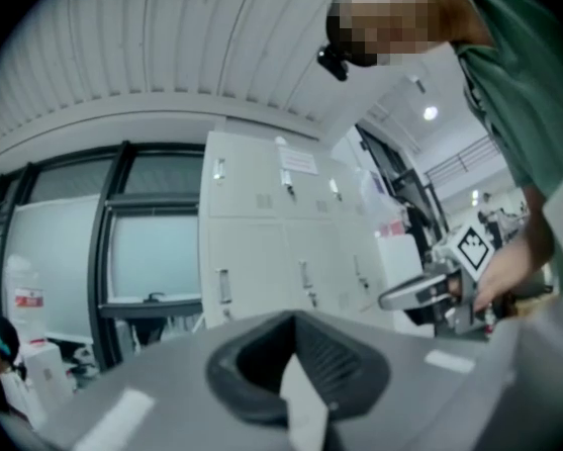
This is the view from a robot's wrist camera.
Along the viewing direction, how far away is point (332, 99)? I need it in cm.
It's 138.1 cm away.
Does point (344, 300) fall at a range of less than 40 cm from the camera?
no
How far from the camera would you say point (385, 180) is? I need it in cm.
Its depth is about 282.9 cm.
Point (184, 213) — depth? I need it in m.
Roughly 1.152 m.
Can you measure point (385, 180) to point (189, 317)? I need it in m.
I get 3.845 m.
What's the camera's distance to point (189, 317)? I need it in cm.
Maybe 88.7 cm.
